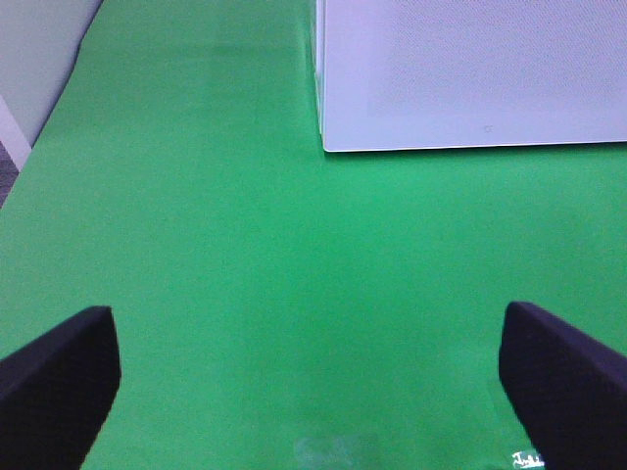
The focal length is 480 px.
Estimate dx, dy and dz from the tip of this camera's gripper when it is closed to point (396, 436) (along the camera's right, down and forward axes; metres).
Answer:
(0.058, 0.121, 0.214)

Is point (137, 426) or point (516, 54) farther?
point (516, 54)

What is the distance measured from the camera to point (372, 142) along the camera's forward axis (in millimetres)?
519

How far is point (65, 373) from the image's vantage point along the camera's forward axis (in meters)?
0.096

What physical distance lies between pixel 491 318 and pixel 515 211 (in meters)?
0.129

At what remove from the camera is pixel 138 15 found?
0.789 m

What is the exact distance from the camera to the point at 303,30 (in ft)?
2.417

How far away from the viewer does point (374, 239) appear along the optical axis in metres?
0.454

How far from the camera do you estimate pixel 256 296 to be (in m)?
0.415

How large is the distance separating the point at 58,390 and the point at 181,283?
340mm

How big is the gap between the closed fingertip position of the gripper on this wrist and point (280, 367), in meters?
0.265

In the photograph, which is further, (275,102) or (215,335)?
(275,102)

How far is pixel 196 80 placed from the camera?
2.144ft

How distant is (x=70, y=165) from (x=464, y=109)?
1.415 ft

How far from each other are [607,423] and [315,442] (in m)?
0.282

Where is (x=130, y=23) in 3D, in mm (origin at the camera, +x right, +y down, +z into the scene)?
(-285, -299, 769)

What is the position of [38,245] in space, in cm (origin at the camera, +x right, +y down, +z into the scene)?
(-25.9, 3.0, 46.2)

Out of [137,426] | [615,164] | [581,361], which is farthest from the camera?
[615,164]

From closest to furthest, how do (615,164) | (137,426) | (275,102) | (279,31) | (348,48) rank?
(137,426)
(348,48)
(615,164)
(275,102)
(279,31)

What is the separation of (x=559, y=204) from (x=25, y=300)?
49.9 centimetres

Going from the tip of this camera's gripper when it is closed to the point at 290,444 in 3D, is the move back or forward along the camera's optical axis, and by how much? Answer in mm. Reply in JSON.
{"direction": "forward", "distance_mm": 212}

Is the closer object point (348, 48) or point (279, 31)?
point (348, 48)

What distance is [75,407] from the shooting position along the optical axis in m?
0.100

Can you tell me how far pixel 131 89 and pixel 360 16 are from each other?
1.184 feet

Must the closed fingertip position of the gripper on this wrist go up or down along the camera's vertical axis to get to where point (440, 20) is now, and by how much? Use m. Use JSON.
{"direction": "up", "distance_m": 0.201}

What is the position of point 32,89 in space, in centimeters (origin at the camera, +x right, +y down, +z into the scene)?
(-33.8, -15.1, 59.3)

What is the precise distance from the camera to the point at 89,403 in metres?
0.106
